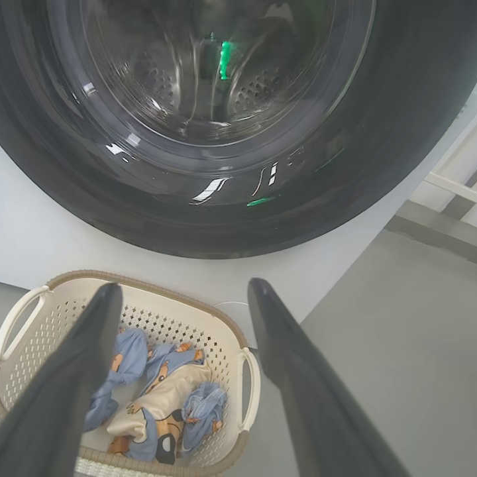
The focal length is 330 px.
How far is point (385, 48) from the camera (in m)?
0.284
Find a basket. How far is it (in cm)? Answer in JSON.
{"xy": [177, 320], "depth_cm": 51.4}
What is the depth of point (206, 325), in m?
0.508
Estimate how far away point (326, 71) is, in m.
0.326
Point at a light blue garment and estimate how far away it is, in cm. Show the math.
Pixel: (207, 399)
Edge pixels: (182, 416), (222, 424)
Span in pixels = √((222 - 182)² + (424 - 416)²) = 41 px
Physical span ≈ 5.5 cm
Depth = focal length · physical span / span in pixels = 330 · 5.5 / 41 = 44.3 cm
